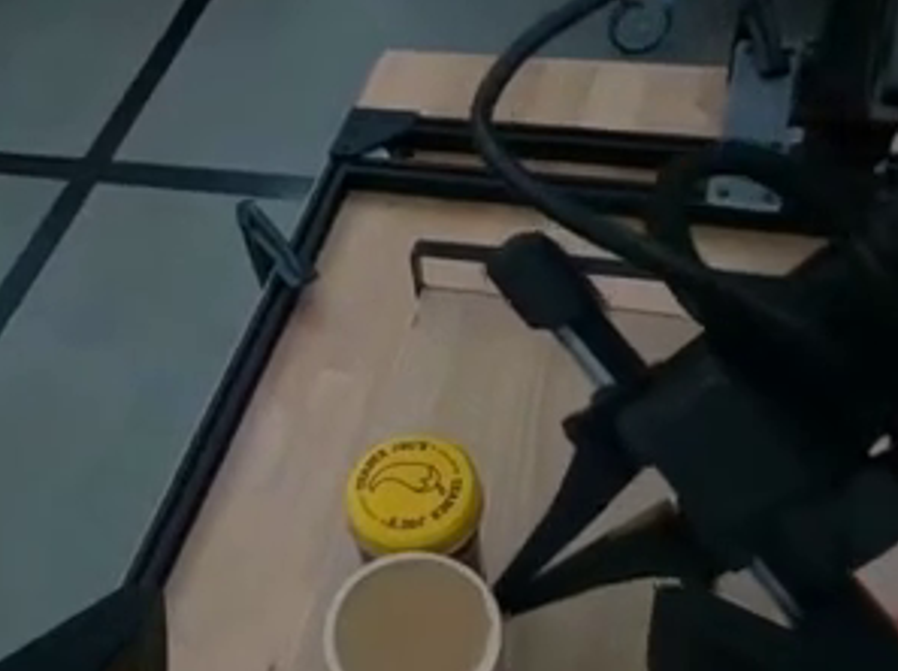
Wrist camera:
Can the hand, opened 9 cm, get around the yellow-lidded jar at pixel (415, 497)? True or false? true
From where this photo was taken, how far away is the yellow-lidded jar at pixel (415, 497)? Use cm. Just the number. 34.6
